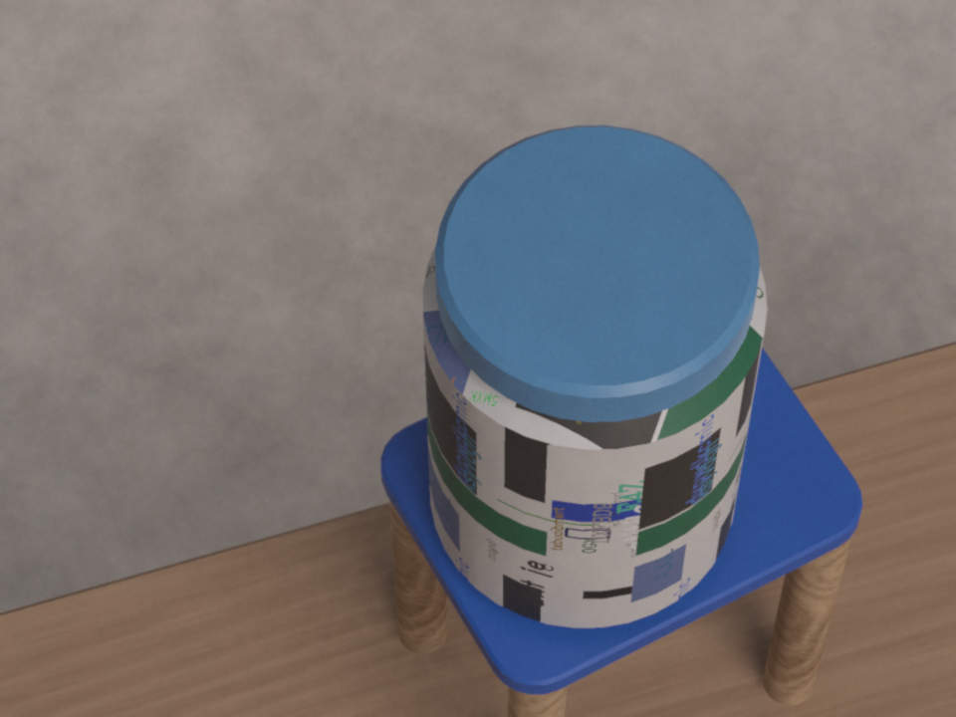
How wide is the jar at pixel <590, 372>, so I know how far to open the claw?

7.8 cm

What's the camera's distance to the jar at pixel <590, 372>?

60.2 cm

